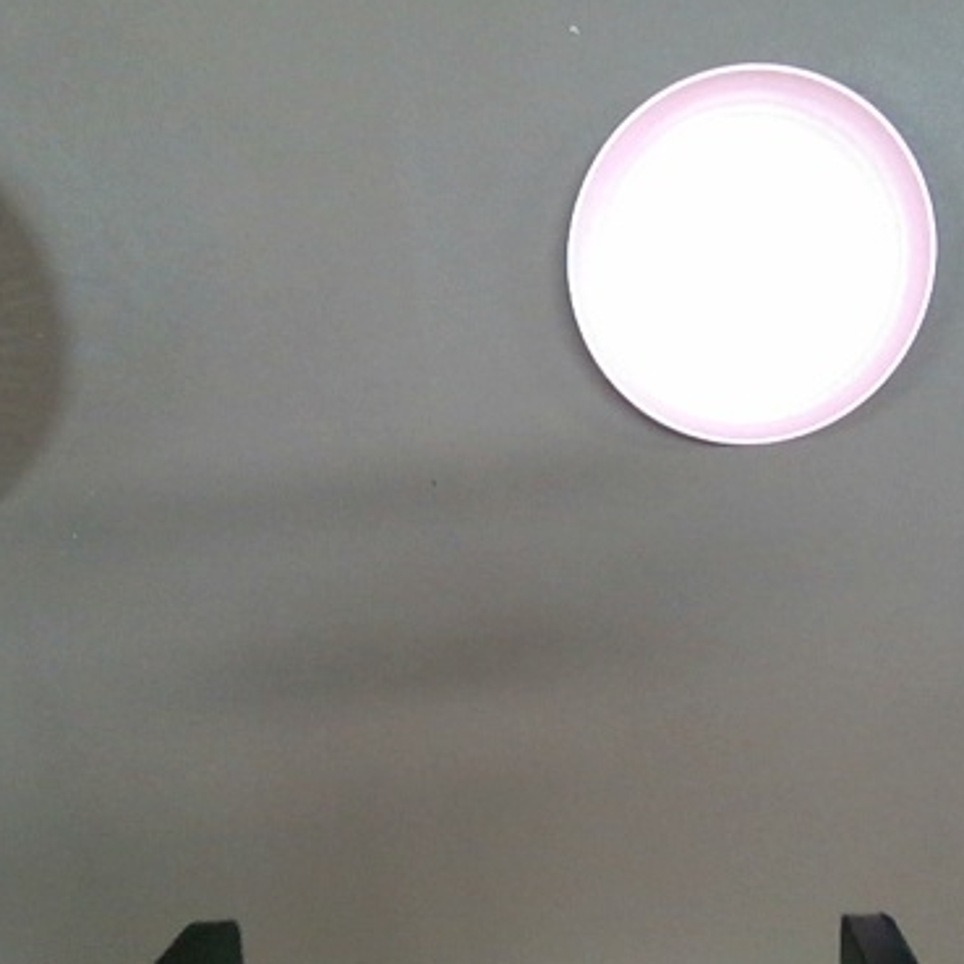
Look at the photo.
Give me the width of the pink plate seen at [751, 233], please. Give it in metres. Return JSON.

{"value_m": 0.197}

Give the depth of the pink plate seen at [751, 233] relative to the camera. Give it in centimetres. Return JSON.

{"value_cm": 55.2}

